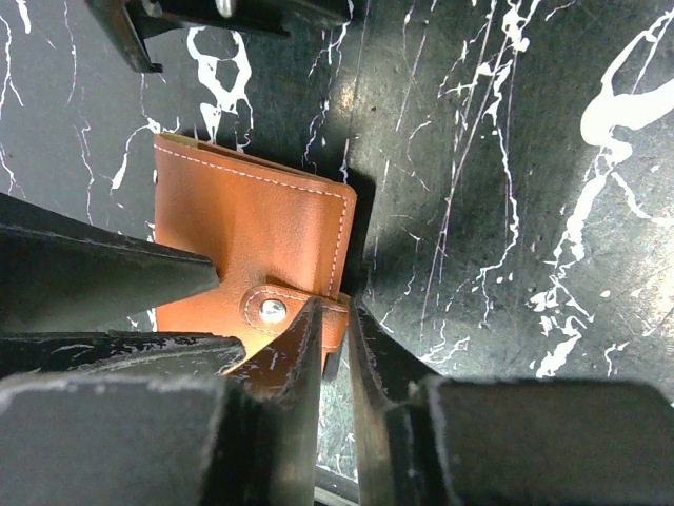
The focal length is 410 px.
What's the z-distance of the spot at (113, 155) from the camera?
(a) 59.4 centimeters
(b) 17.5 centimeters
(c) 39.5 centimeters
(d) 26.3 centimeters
(b)
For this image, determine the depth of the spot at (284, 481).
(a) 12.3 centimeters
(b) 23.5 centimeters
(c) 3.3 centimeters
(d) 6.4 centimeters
(d)
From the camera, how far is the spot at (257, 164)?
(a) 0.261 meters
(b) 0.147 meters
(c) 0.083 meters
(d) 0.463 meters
(b)
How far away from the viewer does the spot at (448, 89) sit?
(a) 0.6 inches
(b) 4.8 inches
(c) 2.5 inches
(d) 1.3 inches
(b)
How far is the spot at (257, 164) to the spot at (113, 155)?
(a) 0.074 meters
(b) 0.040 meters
(a)
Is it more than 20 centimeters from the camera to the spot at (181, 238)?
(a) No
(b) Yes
(a)
